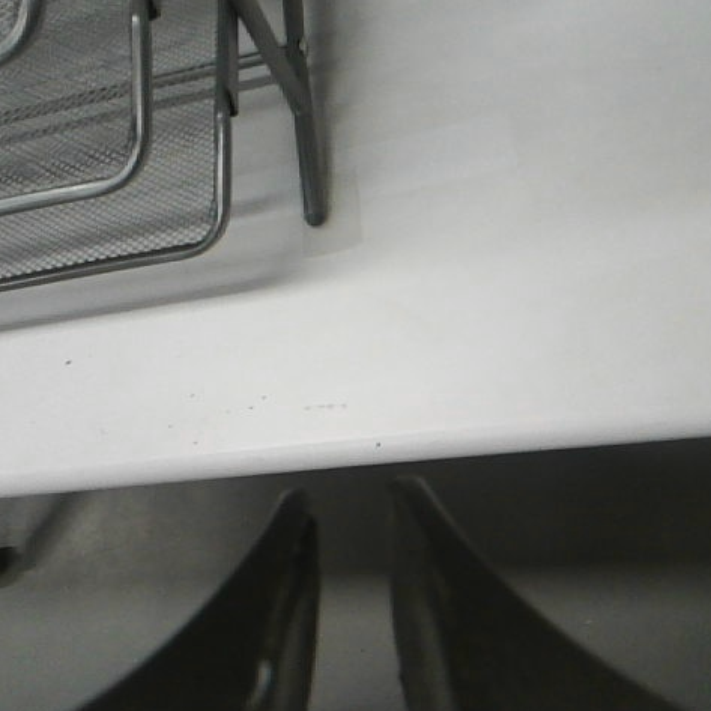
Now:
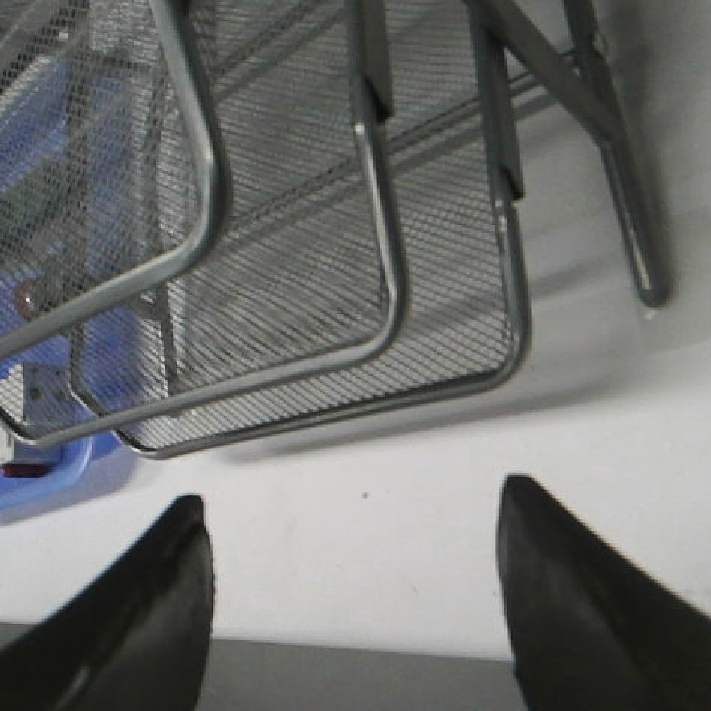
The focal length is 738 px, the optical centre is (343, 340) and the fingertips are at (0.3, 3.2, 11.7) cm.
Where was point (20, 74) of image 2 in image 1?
out of view
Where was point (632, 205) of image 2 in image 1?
[309, 156]
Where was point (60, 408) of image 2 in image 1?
out of view
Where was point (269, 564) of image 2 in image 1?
out of view
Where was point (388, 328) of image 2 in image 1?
[130, 166]
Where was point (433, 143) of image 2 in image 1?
[167, 94]
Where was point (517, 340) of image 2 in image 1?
[218, 218]
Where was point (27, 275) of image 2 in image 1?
out of view
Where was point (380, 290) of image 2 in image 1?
[129, 135]
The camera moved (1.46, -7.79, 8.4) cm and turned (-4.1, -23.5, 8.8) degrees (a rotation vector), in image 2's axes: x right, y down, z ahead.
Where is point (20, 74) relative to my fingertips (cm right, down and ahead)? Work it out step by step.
Match in image 1: out of view, so can't triangulate
Depth ≈ 26.5 cm
Right of the camera ≈ -11.5 cm
Down from the camera ≈ -9.4 cm
From the fingertips = (right, down, depth) − fingertips = (-11.5, -9.4, 26.5) − (0.3, 3.2, 11.7) = (-11.8, -12.6, 14.8) cm
Between the fingers? no
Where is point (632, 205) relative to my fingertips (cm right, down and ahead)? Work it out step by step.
Match in image 1: (309, 156)
Lens distortion: small
Without the rotation = (309, 156) rotated by (4.1, 23.5, -8.8) degrees = (590, 68)
Disparity in y = 68 − 205 = -137 px
Pixels from centre = 68 − 340 = -272 px
Depth = (focal length × move down − pixels from centre × move ahead) / disparity = (738 × (-7.79) − (-272) × 8.4) / (-137) = (-5749.02 − (-2284.8)) / (-137) = -3464.22 / (-137) = 25.3 cm
Right of the camera = (x − centre x) × depth / focal length = (632 − 343) × 25.3 / 738 = 9.9 cm
Down from the camera = (y − centre y) × depth / focal length = (205 − 340) × 25.3 / 738 = -4.6 cm
From the fingertips = (right, down, depth) − fingertips = (9.9, -4.6, 25.3) − (0.3, 3.2, 11.7) = (9.6, -7.8, 13.6) cm
Between the fingers? no
